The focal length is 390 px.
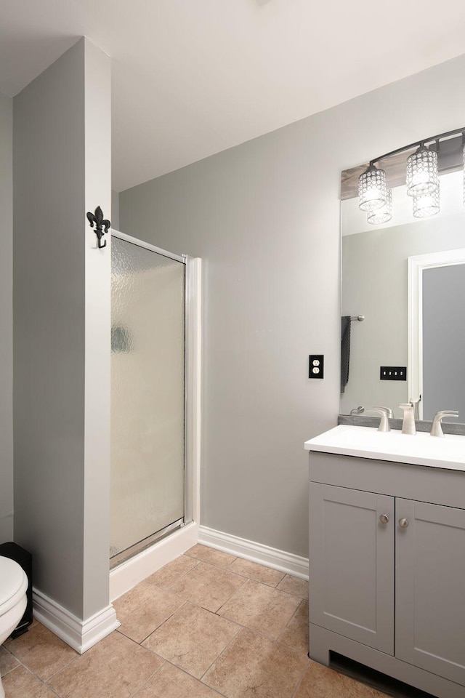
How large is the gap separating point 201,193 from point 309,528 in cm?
202

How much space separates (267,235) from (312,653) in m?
1.95

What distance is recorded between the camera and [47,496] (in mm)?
1718

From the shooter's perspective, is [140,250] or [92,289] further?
[140,250]

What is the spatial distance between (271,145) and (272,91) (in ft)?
1.08

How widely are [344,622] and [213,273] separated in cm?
186

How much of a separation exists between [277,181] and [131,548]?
2.12 meters

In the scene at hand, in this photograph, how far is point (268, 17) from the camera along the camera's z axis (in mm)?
1482

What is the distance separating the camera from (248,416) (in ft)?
7.41

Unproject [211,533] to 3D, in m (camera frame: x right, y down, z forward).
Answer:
(-0.13, 1.14, 2.39)

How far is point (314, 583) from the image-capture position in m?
1.47

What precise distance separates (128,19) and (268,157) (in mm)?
948

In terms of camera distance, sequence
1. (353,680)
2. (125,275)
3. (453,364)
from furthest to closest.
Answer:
(125,275)
(453,364)
(353,680)

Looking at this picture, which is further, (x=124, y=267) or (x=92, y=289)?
(x=124, y=267)

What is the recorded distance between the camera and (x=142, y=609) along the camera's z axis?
5.82 feet

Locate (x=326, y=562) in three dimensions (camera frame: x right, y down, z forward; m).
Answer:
(0.35, 0.80, 1.44)

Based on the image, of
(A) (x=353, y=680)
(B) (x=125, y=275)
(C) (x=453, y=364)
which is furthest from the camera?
(B) (x=125, y=275)

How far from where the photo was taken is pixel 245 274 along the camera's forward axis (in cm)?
229

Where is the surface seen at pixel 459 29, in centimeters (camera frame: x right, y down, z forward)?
(90, -126, 152)

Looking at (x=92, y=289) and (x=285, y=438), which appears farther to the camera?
(x=285, y=438)

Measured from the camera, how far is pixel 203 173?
2.46 meters

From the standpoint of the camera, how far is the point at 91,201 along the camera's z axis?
1589mm

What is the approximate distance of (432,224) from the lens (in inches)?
68.2
